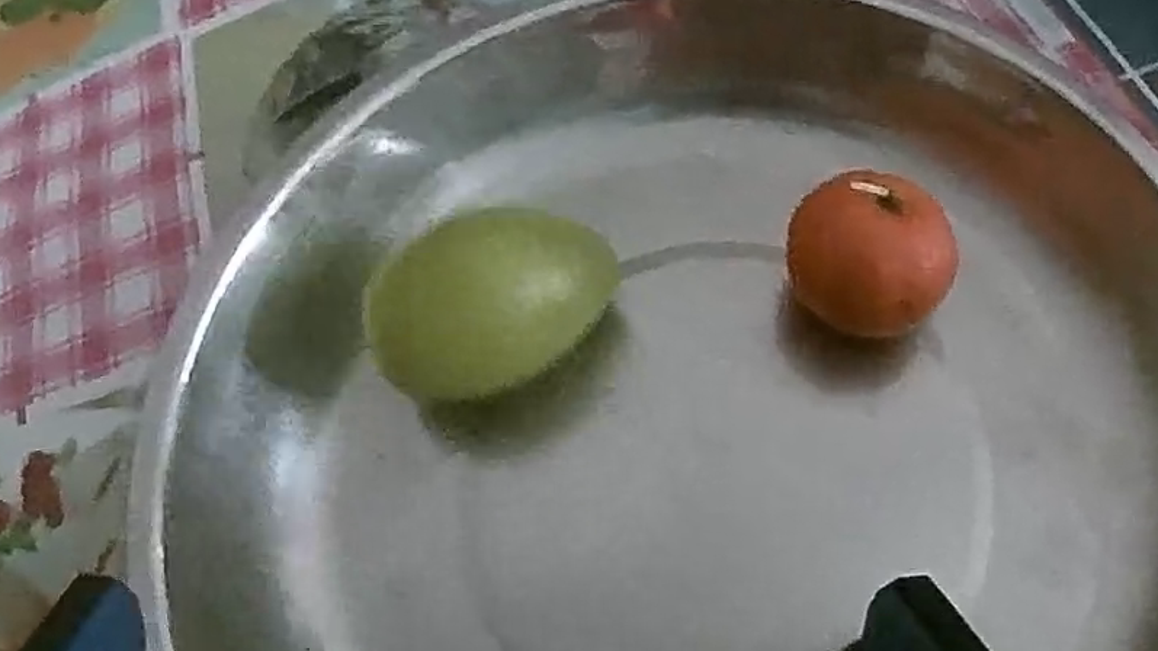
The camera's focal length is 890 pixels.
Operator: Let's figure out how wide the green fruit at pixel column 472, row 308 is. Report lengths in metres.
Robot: 0.052 m
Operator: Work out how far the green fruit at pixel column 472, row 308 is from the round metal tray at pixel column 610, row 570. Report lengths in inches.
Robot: 2.4 in
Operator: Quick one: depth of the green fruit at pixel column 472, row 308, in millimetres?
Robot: 173 mm
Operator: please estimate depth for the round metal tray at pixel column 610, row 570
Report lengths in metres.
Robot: 0.177 m
